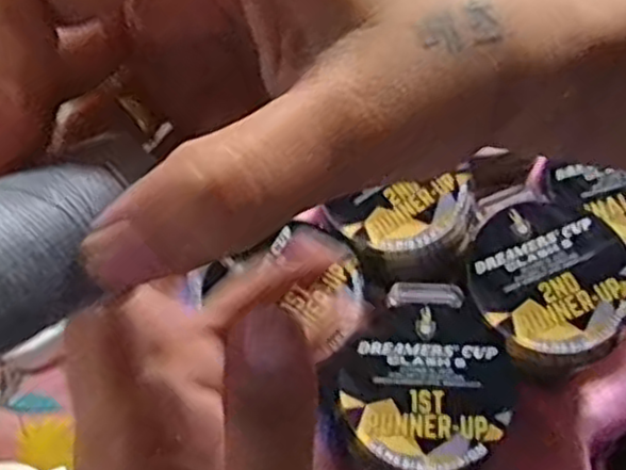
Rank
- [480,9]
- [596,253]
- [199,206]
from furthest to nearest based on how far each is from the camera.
1. [596,253]
2. [480,9]
3. [199,206]

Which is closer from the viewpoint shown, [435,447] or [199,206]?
[199,206]

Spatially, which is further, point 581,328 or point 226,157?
point 581,328

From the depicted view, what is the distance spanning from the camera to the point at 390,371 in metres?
0.35

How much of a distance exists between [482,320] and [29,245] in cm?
25.9

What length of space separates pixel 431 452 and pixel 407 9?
227 millimetres

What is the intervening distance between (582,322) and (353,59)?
24.7 centimetres

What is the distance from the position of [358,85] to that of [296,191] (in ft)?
0.08

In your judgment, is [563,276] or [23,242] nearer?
[23,242]

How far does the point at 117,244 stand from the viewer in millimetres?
136

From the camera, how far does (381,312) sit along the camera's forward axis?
1.182 ft

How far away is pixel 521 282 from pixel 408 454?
9.5 cm

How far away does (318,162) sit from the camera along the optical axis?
138mm

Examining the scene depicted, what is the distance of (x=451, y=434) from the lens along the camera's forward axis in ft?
1.10

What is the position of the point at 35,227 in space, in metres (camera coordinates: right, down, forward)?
(-0.048, -0.001, 0.134)

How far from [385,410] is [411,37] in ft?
0.73

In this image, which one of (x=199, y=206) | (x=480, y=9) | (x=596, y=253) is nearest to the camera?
(x=199, y=206)

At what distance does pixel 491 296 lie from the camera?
36.1 centimetres

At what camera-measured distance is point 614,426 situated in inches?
14.61

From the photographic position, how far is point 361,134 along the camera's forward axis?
0.463 ft

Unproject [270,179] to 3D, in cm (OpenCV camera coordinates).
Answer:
(-0.7, -1.0, 13.4)

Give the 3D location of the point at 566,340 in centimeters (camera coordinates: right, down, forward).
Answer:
(11.3, 4.7, 35.0)

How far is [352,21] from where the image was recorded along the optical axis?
15.1cm
